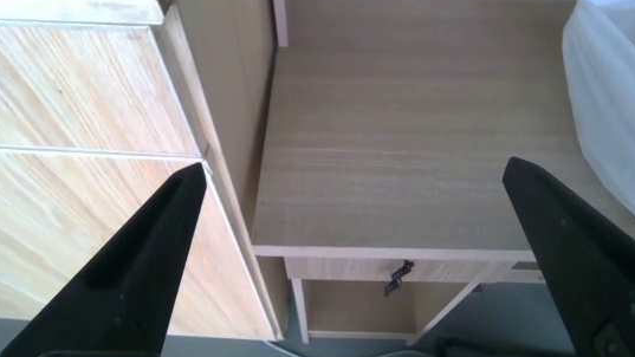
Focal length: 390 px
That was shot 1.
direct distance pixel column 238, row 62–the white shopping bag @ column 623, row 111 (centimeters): 41.7
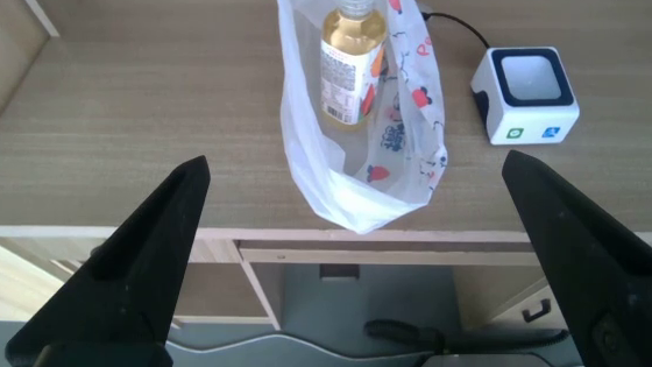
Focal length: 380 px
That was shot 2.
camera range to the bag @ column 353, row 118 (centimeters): 47.8
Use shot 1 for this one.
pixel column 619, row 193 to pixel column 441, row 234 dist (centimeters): 21.0
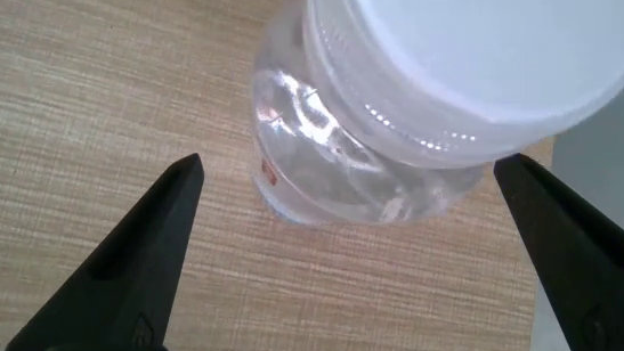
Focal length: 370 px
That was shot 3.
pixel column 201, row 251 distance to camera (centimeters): 22.1
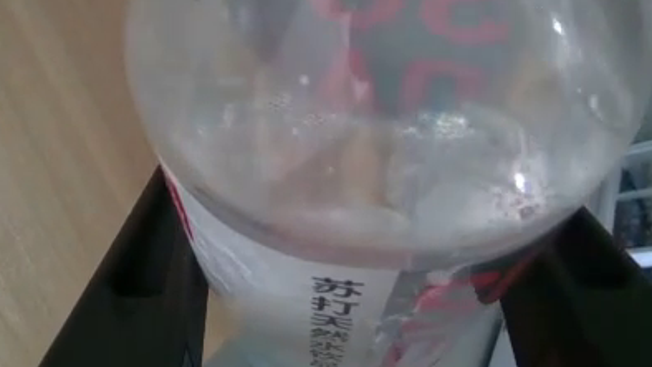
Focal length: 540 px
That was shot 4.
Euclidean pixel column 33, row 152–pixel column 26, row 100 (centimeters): 4.0
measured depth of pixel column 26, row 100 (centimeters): 37.8
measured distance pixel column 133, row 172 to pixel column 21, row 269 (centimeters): 11.9
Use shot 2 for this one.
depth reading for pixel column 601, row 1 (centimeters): 67.6
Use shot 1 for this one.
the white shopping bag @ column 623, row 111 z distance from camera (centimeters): 42.2
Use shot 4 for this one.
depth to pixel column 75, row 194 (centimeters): 39.5
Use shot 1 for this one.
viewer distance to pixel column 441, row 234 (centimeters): 42.6
